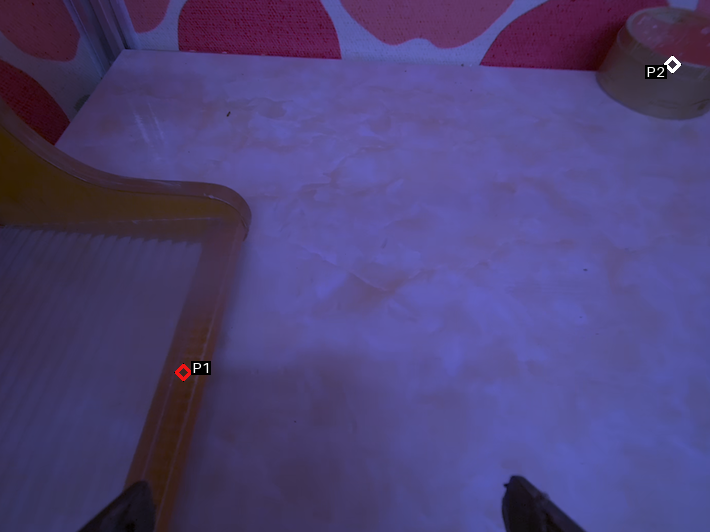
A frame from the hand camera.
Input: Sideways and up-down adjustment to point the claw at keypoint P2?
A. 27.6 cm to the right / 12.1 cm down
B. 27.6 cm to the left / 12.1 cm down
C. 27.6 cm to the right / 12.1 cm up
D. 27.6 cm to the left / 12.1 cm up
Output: C.
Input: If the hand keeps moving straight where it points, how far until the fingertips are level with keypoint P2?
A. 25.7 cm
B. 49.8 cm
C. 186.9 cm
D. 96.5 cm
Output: A.
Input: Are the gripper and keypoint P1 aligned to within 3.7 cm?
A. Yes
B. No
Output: B.
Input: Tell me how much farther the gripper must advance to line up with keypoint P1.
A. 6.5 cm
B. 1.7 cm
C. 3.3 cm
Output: A.
